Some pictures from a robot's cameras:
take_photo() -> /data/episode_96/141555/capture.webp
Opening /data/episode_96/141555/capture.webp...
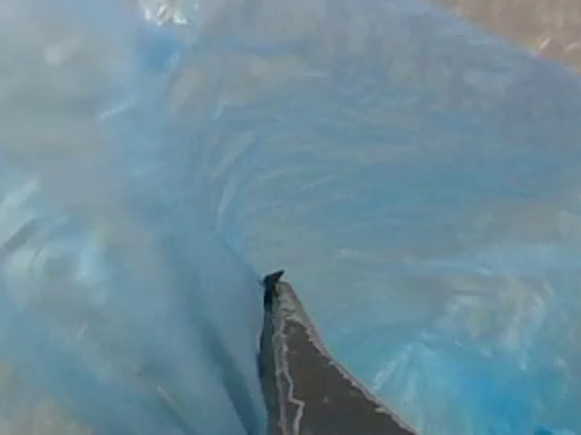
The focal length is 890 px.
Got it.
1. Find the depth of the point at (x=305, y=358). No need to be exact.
About 11 cm
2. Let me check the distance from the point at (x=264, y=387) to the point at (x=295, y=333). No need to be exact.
About 2 cm
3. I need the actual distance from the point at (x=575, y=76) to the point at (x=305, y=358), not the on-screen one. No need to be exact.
About 38 cm
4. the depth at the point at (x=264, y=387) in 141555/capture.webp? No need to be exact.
About 10 cm
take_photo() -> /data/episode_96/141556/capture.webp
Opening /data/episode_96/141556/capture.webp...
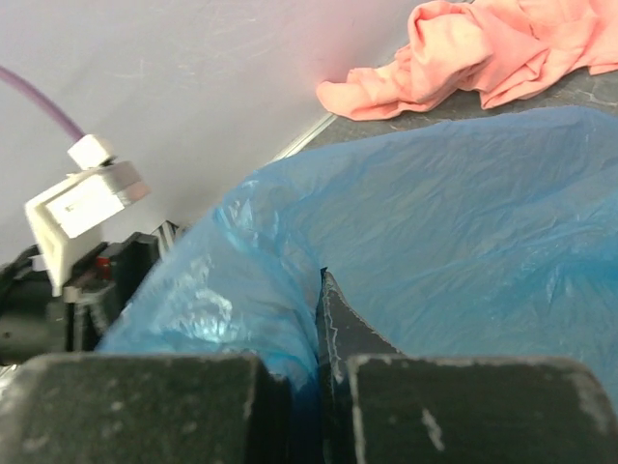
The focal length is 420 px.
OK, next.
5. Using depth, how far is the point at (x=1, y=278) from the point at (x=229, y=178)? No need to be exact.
About 47 cm
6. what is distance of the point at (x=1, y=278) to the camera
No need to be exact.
About 25 cm
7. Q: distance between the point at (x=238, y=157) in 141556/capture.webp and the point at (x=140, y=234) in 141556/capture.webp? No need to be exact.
About 40 cm
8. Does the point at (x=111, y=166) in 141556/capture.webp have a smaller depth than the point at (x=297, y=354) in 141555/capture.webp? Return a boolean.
False
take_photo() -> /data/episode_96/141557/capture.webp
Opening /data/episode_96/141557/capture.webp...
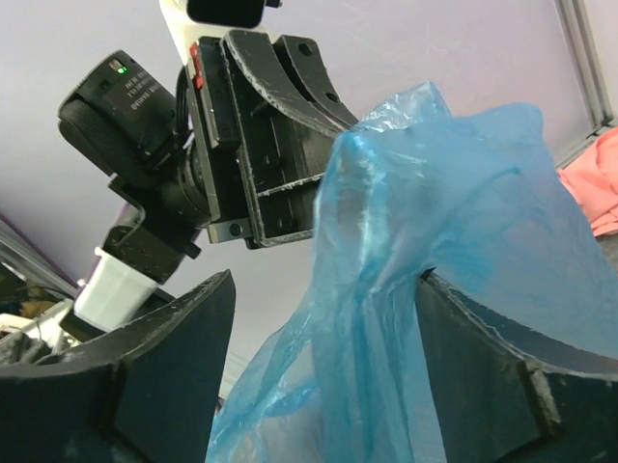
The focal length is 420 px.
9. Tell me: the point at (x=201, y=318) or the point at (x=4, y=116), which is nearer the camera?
The point at (x=201, y=318)
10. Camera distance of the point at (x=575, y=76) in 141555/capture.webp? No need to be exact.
About 44 cm
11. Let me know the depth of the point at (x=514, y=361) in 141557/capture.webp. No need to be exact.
About 7 cm
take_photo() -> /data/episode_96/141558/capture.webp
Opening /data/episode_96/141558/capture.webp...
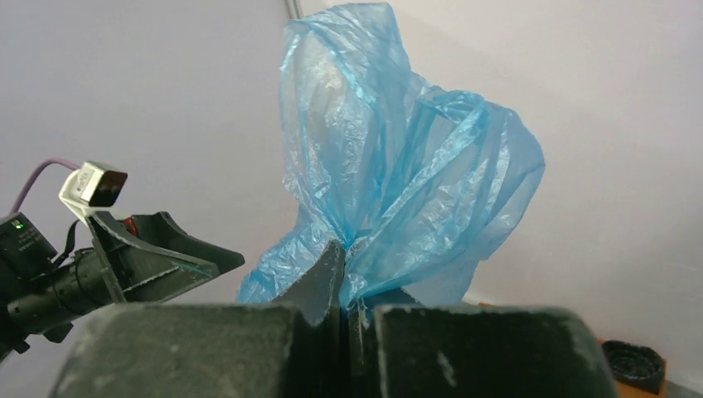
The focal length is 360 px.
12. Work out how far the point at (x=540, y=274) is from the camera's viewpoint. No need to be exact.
About 78 cm
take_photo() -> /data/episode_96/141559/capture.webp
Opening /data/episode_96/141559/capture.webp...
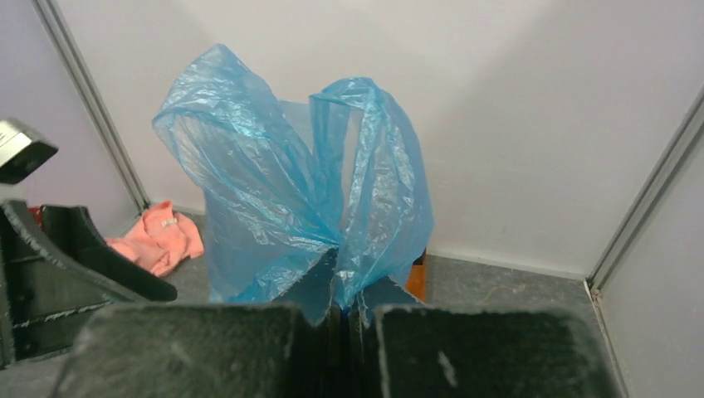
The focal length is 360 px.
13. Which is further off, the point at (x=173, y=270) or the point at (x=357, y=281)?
The point at (x=173, y=270)
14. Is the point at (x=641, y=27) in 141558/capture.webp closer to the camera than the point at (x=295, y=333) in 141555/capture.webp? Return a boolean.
False
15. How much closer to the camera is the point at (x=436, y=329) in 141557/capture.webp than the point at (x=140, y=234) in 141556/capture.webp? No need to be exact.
19 cm
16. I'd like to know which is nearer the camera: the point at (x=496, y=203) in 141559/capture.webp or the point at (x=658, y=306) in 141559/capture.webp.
The point at (x=658, y=306) in 141559/capture.webp
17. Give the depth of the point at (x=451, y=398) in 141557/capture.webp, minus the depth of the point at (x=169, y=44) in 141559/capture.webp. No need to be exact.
-62 cm
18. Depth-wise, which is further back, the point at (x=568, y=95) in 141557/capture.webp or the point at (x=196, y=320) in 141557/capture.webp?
The point at (x=568, y=95) in 141557/capture.webp
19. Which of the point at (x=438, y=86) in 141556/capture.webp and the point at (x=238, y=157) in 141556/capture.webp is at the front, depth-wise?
The point at (x=438, y=86) in 141556/capture.webp
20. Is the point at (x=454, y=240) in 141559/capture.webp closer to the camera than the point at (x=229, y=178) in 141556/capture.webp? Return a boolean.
False
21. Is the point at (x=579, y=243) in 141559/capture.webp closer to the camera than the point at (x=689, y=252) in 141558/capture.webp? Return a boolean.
False
